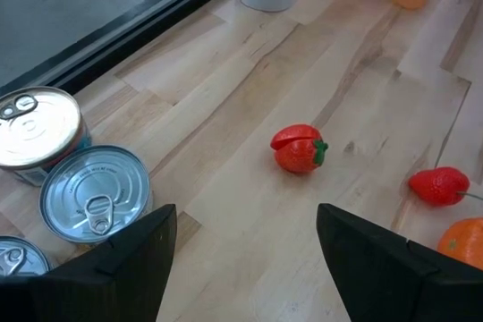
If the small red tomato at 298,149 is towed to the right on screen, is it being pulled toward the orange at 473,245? yes
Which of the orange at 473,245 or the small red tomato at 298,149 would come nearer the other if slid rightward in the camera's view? the small red tomato
